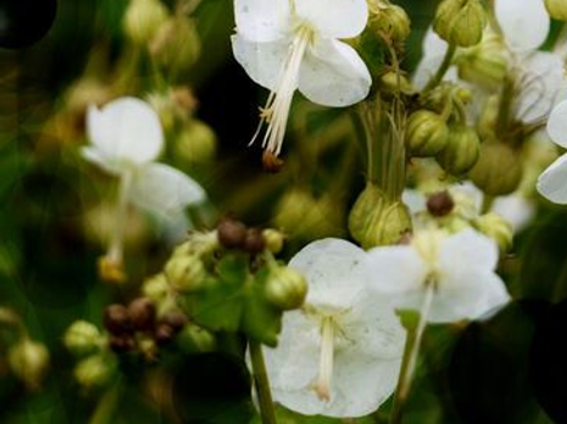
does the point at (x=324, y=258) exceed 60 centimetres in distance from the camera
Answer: Nope.
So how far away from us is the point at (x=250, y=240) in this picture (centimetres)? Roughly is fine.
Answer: 31 centimetres.
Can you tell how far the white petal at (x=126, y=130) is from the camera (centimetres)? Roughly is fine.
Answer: 38 centimetres.
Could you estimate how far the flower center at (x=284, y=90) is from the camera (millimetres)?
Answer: 336 millimetres.
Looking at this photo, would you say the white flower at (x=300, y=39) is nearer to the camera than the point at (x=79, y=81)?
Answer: Yep.
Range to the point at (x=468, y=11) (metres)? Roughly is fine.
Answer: 0.35 metres.
